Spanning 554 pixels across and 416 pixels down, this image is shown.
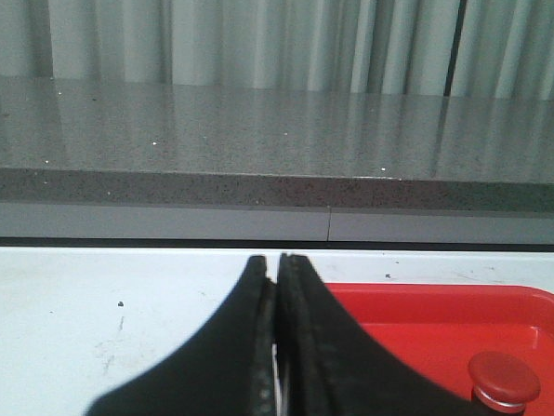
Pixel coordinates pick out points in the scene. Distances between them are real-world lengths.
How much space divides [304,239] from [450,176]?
19.1 centimetres

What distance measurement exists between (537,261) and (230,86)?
79.8 cm

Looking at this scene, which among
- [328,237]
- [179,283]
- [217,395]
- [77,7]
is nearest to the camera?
[217,395]

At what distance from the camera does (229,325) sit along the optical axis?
0.085 meters

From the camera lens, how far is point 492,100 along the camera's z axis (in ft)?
3.602

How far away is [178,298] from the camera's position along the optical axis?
45.8 cm

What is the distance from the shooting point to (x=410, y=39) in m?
1.101

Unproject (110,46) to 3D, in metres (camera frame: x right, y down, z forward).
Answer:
(-0.393, -0.379, 1.065)

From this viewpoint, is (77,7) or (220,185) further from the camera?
(77,7)

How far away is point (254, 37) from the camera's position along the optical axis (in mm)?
1061

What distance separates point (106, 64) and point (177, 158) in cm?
65.6

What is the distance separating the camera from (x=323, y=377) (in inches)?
2.72

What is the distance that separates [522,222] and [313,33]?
2.260 ft

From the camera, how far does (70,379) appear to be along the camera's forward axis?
1.164ft

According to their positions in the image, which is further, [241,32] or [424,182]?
[241,32]

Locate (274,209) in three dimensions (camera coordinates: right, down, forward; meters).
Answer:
(-0.003, 0.002, 0.544)

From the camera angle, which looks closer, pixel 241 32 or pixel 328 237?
pixel 328 237

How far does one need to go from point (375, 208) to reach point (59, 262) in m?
0.362

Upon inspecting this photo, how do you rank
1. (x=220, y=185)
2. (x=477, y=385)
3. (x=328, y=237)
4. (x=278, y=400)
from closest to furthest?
1. (x=278, y=400)
2. (x=477, y=385)
3. (x=220, y=185)
4. (x=328, y=237)

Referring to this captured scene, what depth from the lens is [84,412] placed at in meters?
0.318

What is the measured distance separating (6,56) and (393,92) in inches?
36.35

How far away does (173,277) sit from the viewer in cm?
49.1

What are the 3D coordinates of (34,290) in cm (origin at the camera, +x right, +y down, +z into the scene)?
(-23.8, 8.1, 45.9)
